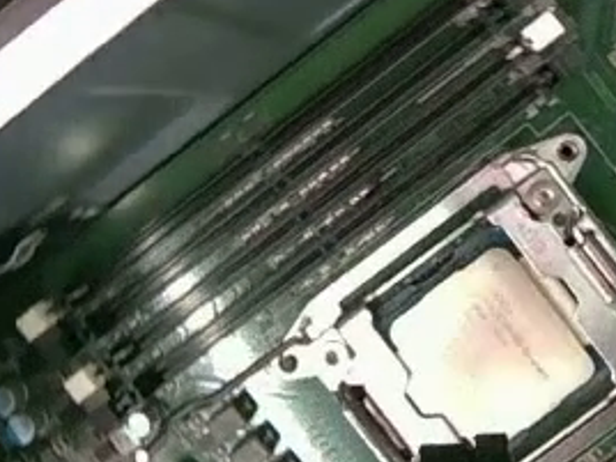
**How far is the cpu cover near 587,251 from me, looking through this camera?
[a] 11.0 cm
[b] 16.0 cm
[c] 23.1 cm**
[c]

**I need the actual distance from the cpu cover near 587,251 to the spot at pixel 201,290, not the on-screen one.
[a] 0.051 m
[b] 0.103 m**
[b]

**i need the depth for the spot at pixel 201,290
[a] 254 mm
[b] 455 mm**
[a]

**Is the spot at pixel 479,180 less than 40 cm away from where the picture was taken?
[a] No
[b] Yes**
[b]

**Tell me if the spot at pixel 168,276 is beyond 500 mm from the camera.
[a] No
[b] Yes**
[a]

